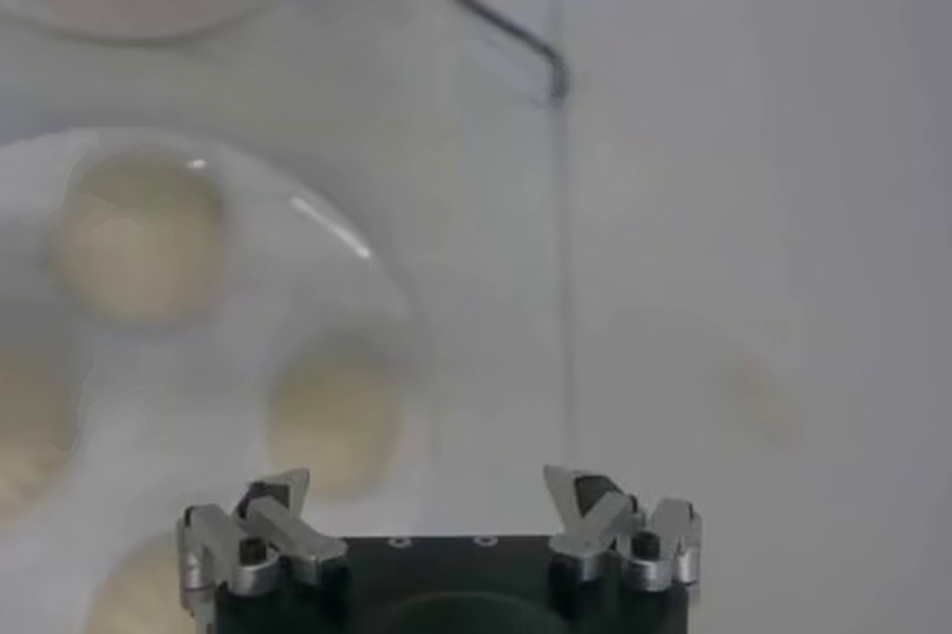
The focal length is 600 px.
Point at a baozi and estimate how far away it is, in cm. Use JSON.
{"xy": [143, 236], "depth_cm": 33.5}
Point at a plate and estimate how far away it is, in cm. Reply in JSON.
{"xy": [342, 272], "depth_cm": 41.6}
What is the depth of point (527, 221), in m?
0.495
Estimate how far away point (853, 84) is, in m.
0.406
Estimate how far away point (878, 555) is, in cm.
40.1
